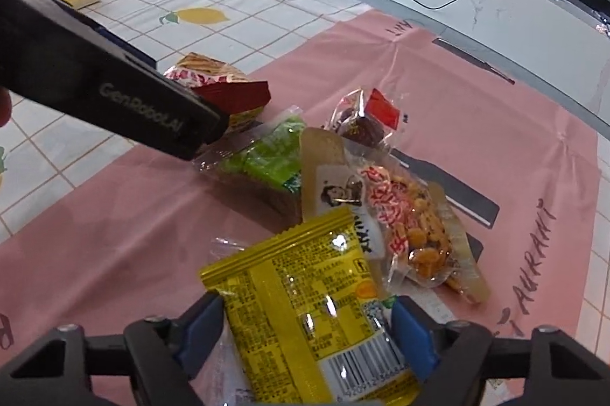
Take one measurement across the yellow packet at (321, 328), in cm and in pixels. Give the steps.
True span ≈ 4.9 cm
Edges: (243, 364), (380, 302)
Apparent span = √((380 - 243)² + (364 - 302)²) = 150 px
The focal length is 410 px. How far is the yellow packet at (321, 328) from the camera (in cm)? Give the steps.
Depth = focal length × true span / apparent span = 410 × 4.9 / 150 = 13.4 cm
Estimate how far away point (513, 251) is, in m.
0.233
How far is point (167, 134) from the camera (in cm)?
12.5
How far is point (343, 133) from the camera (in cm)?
23.2
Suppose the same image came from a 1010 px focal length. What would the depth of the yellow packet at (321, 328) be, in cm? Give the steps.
Depth = focal length × true span / apparent span = 1010 × 4.9 / 150 = 33.0 cm
